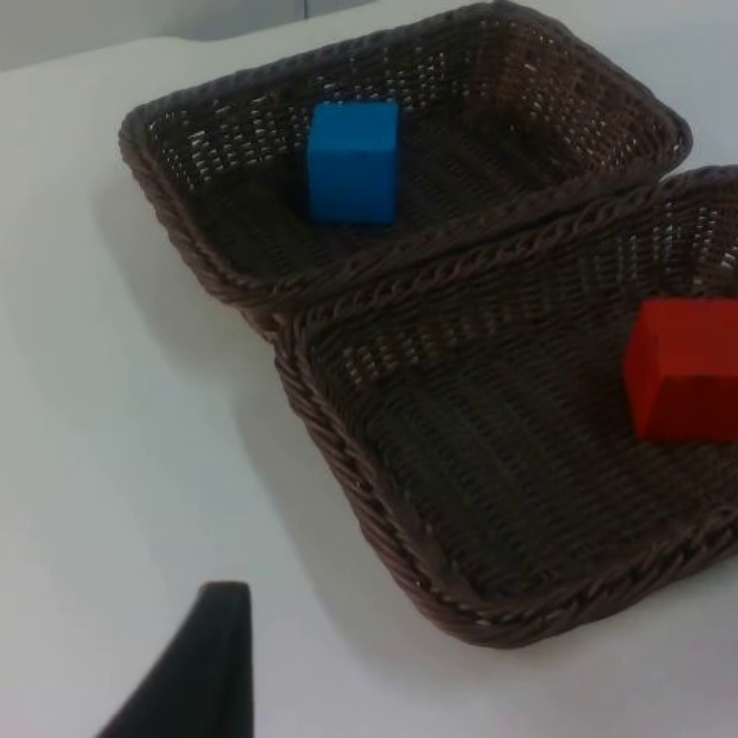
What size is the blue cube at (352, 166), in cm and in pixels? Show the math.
Physical size ≈ 7.0 cm
Edges: (352, 102), (352, 223)
Size in pixels = 223 - 102 = 121 px
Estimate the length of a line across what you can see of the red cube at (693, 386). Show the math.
Physical size ≈ 6.9 cm
Edges: (693, 299), (693, 442)
Size in pixels = 442 - 299 = 143 px
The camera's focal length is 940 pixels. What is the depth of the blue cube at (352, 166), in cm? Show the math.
Depth = focal length × physical size / size in pixels = 940 × 7.0 / 121 = 54.4 cm
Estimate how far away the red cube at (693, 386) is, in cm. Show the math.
Depth = focal length × physical size / size in pixels = 940 × 6.9 / 143 = 45.4 cm
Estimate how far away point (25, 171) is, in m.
0.645
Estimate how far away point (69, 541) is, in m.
0.456
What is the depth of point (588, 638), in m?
0.413
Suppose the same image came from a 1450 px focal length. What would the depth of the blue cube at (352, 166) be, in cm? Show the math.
Depth = focal length × physical size / size in pixels = 1450 × 7.0 / 121 = 83.9 cm
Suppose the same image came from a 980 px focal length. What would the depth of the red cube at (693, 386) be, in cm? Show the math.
Depth = focal length × physical size / size in pixels = 980 × 6.9 / 143 = 47.3 cm
